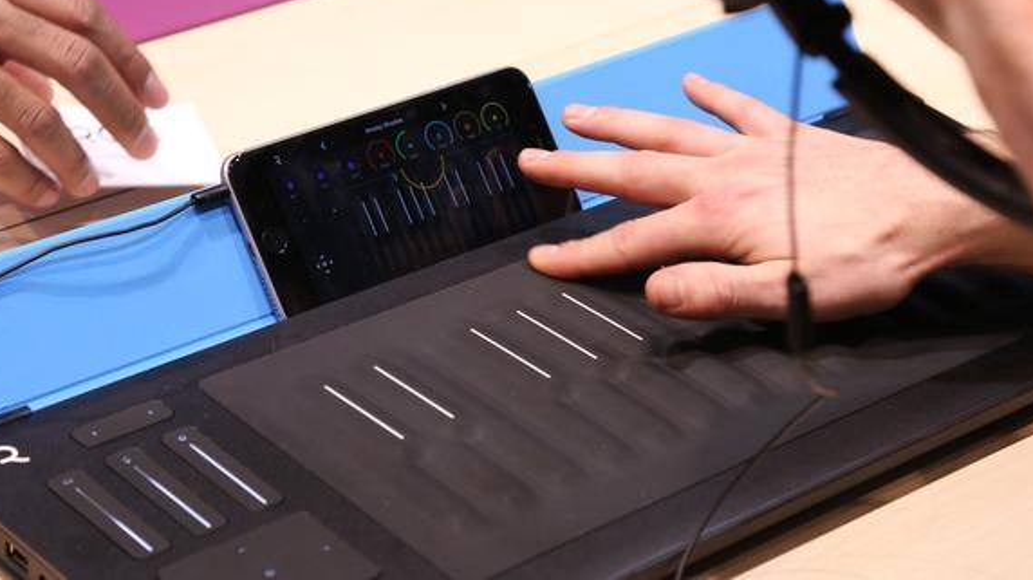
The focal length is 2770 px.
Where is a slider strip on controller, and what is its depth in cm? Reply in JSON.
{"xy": [107, 514], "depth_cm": 119.3}
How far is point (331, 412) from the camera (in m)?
1.255
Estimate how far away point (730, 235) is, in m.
1.334
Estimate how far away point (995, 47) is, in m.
0.959
